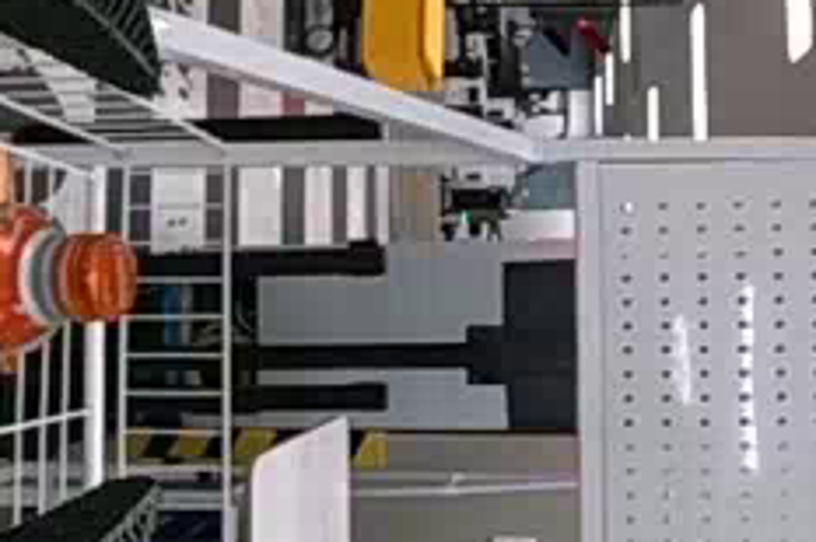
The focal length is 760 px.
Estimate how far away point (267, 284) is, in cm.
228.9
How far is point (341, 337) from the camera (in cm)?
224.6
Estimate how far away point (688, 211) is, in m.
0.506
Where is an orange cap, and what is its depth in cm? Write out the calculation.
Location: (96, 271)
Opposite edges: (96, 236), (96, 319)
Size in the image = 319 - 236 = 83 px
Actual size ~ 3.5 cm
Distance = focal length * actual size / size in the image = 760 * 3.5 / 83 = 32.0 cm
